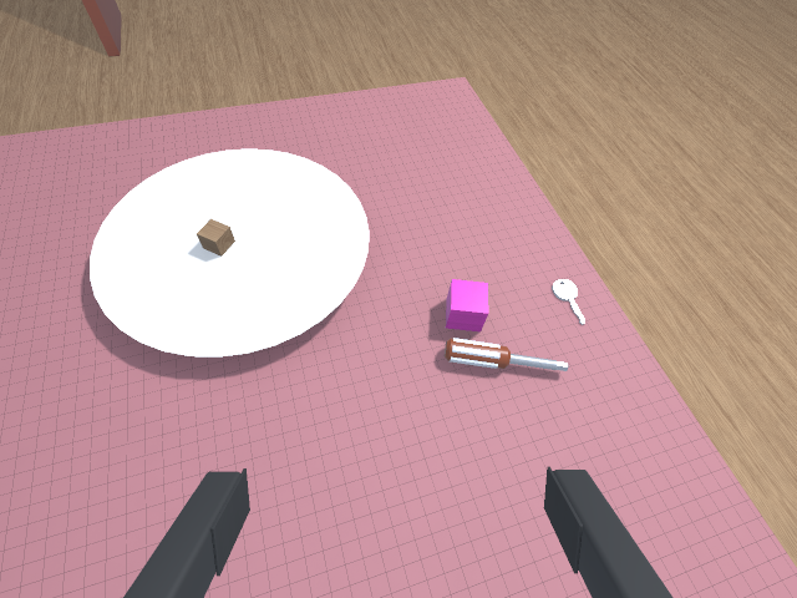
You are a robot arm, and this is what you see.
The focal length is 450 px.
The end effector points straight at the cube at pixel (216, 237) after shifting 0.17 metres to the left and 0.04 metres up.
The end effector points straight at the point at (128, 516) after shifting 0.19 metres to the left and 0.14 metres down.
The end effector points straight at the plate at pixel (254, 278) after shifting 0.14 metres to the left and 0.00 metres up.
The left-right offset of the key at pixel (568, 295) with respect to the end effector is 0.17 metres to the right.
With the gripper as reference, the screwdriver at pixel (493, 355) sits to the right.
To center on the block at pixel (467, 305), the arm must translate right.
